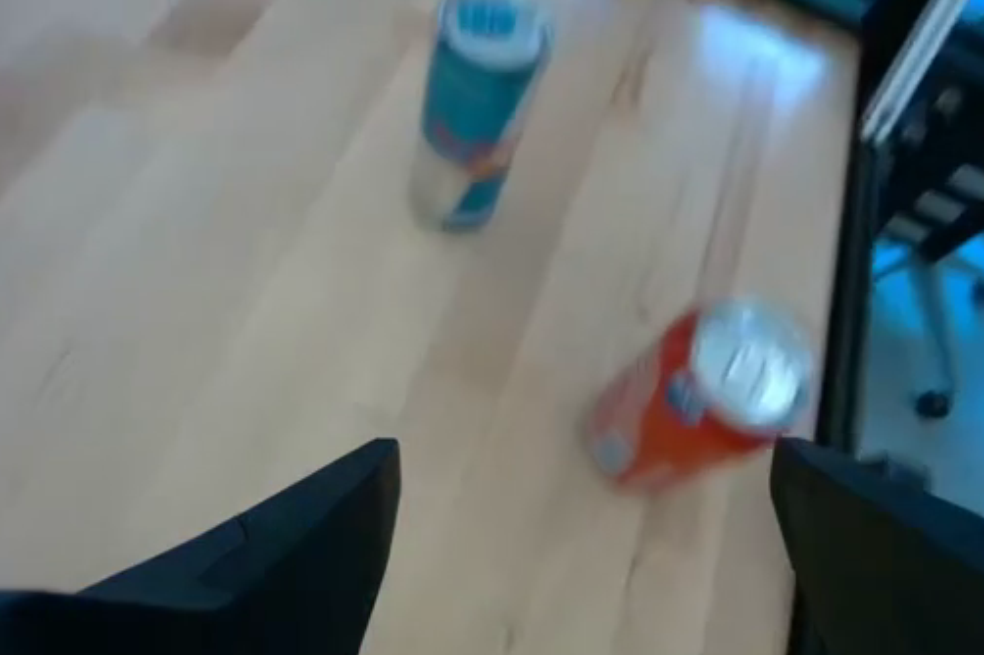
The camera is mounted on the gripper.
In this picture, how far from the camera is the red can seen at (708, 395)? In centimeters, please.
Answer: 23.9 centimeters.
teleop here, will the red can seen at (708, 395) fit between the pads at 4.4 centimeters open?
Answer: No.
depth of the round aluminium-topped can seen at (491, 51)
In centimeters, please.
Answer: 26.6 centimeters.
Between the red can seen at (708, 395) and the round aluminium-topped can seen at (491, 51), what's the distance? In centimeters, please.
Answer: 16.7 centimeters.
